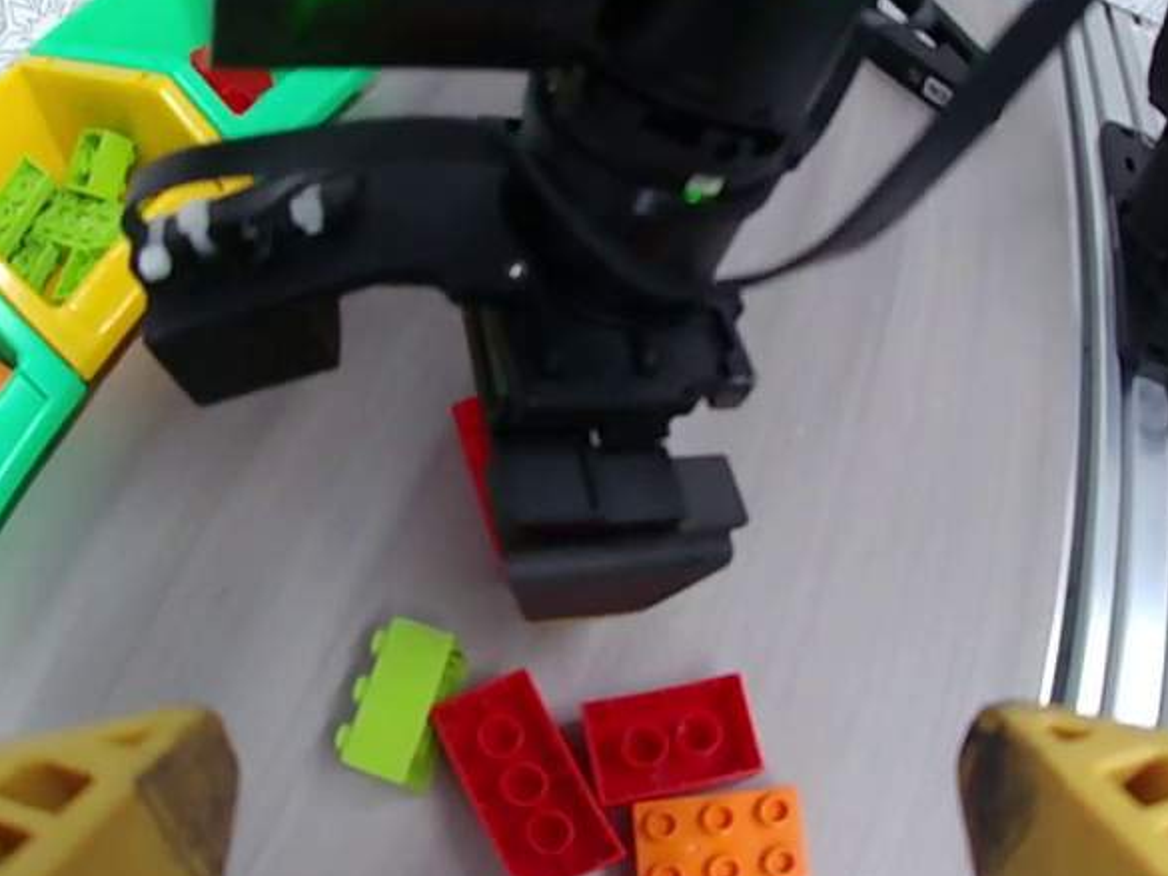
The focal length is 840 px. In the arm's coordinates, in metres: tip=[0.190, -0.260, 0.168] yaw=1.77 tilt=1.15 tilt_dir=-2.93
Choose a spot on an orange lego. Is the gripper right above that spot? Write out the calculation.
Orange lego: at (727, 843)
Going straight down, the gripper lands at: (597, 858)
Error right in the picture ≈ 0.036 m
Error up in the picture ≈ 0.004 m
Picture right, in the arm's axes = (cos(yaw), sin(yaw)) = (cos(1.77), sin(1.77)) = (-0.198, 0.980)
Picture up, in the arm's axes = (-sin(yaw), cos(yaw)) = (-0.980, -0.198)
Move = error right × picture right + error up × picture up = 0.036 × (-0.198, 0.980) + 0.004 × (-0.980, -0.198) = (-0.011, 0.034) m
New position = tip + move = (0.190, -0.260) + (-0.011, 0.034) = (0.179, -0.226) m
Distance to move = √((-0.011)² + 0.034²) = 0.036 m
Lined up (within 0.02 m)? 0.036 ≥ 0.02, so no
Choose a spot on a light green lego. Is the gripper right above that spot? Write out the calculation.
Light green lego: at (388, 743)
Going straight down, the gripper lands at: (597, 858)
Error right in the picture ≈ -0.058 m
Error up in the picture ≈ 0.031 m
Picture right, in the arm's axes = (cos(yaw), sin(yaw)) = (cos(1.77), sin(1.77)) = (-0.198, 0.980)
Picture up, in the arm's axes = (-sin(yaw), cos(yaw)) = (-0.980, -0.198)
Move = error right × picture right + error up × picture up = -0.058 × (-0.198, 0.980) + 0.031 × (-0.980, -0.198) = (-0.019, -0.063) m
New position = tip + move = (0.190, -0.260) + (-0.019, -0.063) = (0.171, -0.323) m
Distance to move = √((-0.019)² + (-0.063)²) = 0.066 m
Lined up (within 0.02 m)? 0.066 ≥ 0.02, so no
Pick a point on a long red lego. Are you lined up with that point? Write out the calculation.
Long red lego: at (538, 811)
Going straight down, the gripper lands at: (597, 858)
Error right in the picture ≈ -0.017 m
Error up in the picture ≈ 0.015 m
Picture right, in the arm's axes = (cos(yaw), sin(yaw)) = (cos(1.77), sin(1.77)) = (-0.198, 0.980)
Picture up, in the arm's axes = (-sin(yaw), cos(yaw)) = (-0.980, -0.198)
Move = error right × picture right + error up × picture up = -0.017 × (-0.198, 0.980) + 0.015 × (-0.980, -0.198) = (-0.011, -0.020) m
New position = tip + move = (0.190, -0.260) + (-0.011, -0.020) = (0.179, -0.280) m
Distance to move = √((-0.011)² + (-0.020)²) = 0.023 m
Lined up (within 0.02 m)? 0.023 ≥ 0.02, so no
